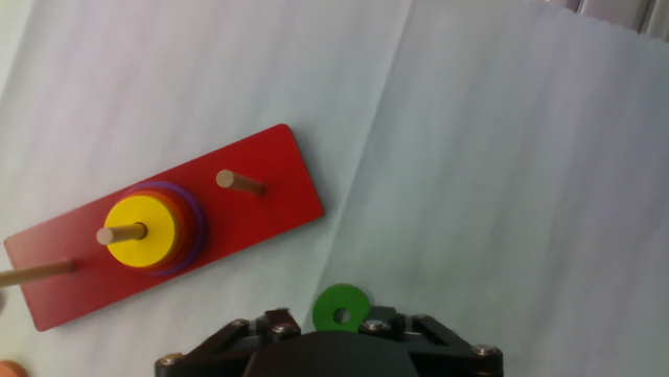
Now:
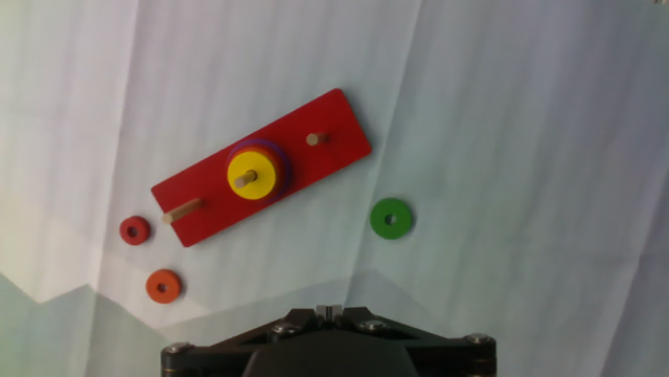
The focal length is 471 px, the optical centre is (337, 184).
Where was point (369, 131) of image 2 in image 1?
[323, 186]
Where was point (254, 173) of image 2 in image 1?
[143, 227]
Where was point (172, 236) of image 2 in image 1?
[25, 313]
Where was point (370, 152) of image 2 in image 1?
[322, 215]
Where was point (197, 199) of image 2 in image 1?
[65, 260]
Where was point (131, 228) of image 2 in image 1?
out of view
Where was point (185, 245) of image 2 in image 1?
[40, 328]
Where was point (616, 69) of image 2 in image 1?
[654, 134]
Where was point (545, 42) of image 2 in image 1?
[562, 90]
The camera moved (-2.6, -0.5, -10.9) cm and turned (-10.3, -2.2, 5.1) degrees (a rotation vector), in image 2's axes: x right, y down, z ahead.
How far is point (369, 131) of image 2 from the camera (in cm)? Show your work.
Same point in image 1: (323, 186)
Lens distortion: small
Without the rotation = (323, 186) rotated by (10.3, 2.2, -5.1) degrees = (337, 101)
Disparity in x = 337 - 369 = -32 px
Pixels from centre = 337 - 337 = 0 px
Depth = (focal length * move right - pixels from centre * move ahead) / disparity = (471 * (-2.6) - 0 * (-10.9)) / (-32) = (-1224.6 - 0) / (-32) = -1224.6 / (-32) = 38.3 cm
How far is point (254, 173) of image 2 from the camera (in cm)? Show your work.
Same point in image 1: (143, 227)
Lens distortion: small
Without the rotation = (143, 227) rotated by (10.3, 2.2, -5.1) degrees = (165, 158)
Disparity in x = 165 - 254 = -89 px
Pixels from centre = 165 - 337 = -172 px
Depth = (focal length * move right - pixels from centre * move ahead) / disparity = (471 * (-2.6) - (-172) * (-10.9)) / (-89) = (-1224.6 - 1874.8) / (-89) = -3099.4 / (-89) = 34.8 cm
